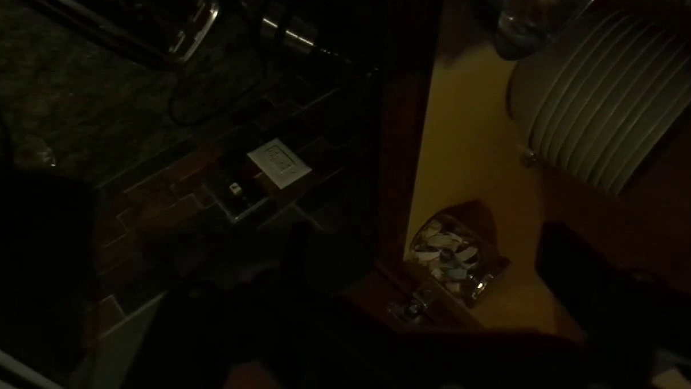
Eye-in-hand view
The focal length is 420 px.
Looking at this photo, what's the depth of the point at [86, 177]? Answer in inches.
approx. 30.2 inches
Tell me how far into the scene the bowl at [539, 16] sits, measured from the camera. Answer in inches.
approx. 11.9 inches
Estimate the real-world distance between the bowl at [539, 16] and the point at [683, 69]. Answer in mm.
approx. 150 millimetres
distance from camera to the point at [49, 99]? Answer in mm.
approx. 648 millimetres
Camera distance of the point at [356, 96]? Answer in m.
approx. 0.965 metres
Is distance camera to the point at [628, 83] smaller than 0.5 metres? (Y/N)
Y
